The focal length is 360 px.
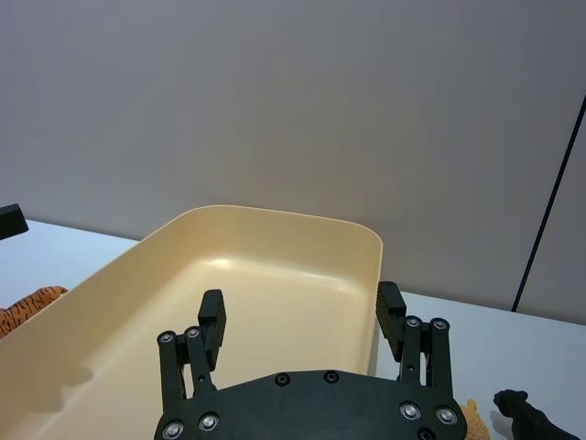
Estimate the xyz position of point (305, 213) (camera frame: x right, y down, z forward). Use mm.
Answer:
(13, -9, 453)

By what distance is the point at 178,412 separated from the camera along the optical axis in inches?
4.13

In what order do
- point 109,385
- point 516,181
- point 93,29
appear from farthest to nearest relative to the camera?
1. point 93,29
2. point 516,181
3. point 109,385

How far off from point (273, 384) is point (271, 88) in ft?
1.148

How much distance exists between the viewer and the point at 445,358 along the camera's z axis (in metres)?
0.139

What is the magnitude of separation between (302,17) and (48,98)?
36.9 cm

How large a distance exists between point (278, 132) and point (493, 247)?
0.277 m

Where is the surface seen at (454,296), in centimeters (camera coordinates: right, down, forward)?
(19.7, 9.5, 44.2)

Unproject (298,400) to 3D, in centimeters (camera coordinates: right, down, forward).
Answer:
(0.1, 5.4, 10.7)

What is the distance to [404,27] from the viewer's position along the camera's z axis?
341 millimetres

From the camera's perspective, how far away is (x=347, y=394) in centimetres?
10.9

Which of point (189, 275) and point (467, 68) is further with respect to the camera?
point (189, 275)

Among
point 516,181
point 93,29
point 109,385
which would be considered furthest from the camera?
point 93,29

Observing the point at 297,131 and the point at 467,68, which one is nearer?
the point at 467,68

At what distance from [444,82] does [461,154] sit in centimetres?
7.5

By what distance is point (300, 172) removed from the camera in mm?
432

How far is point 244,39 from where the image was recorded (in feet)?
1.266

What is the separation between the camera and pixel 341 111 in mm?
390

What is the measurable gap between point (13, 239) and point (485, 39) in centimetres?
66.1

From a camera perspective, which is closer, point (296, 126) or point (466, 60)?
point (466, 60)

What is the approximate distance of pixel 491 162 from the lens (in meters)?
0.369

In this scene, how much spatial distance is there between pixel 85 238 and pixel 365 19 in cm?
49.5

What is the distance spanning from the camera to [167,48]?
0.413 meters
